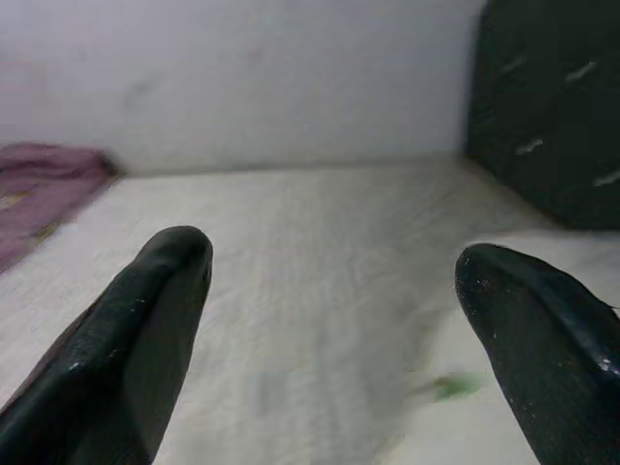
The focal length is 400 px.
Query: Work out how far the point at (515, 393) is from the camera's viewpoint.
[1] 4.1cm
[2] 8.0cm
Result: [2] 8.0cm
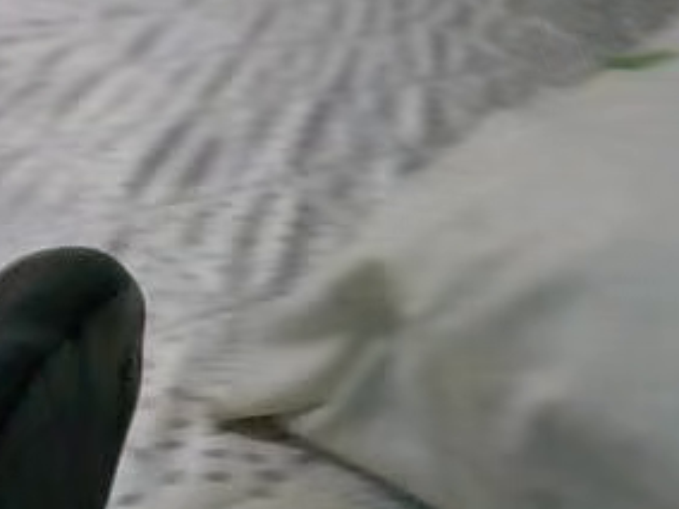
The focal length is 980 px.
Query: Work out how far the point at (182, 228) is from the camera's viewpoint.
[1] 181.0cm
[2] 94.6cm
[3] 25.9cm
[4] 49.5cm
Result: [4] 49.5cm
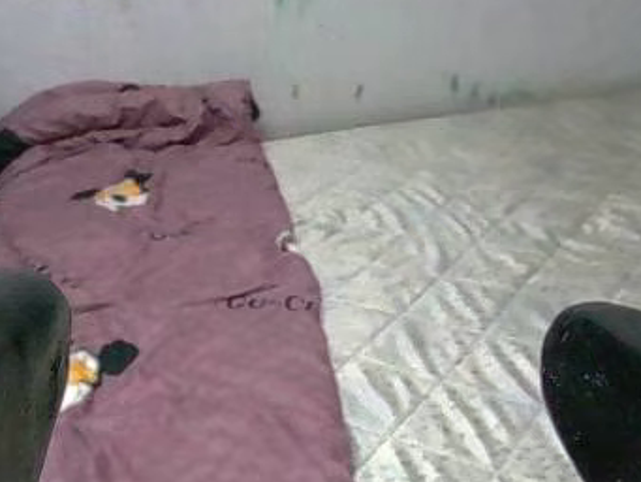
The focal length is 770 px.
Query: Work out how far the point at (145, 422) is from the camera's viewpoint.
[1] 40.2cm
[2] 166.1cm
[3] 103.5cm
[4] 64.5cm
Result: [4] 64.5cm
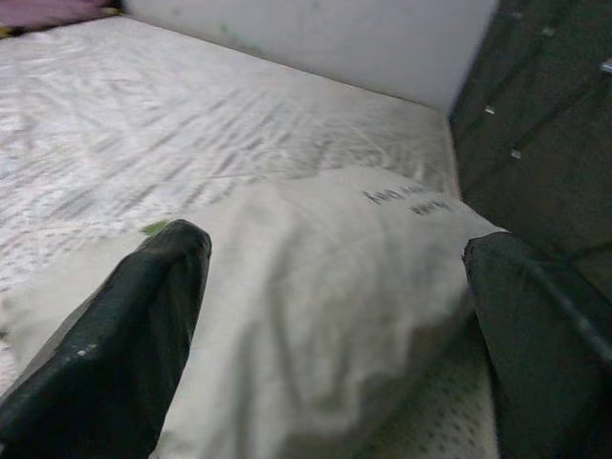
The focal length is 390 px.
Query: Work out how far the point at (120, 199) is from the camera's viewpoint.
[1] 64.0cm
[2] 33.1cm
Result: [1] 64.0cm
